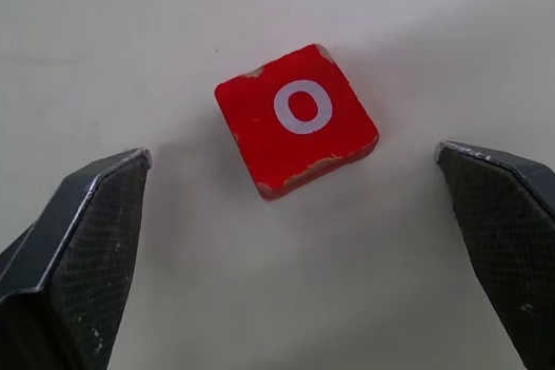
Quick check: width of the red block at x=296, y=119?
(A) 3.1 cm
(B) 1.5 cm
A
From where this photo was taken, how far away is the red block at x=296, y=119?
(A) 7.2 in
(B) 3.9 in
B
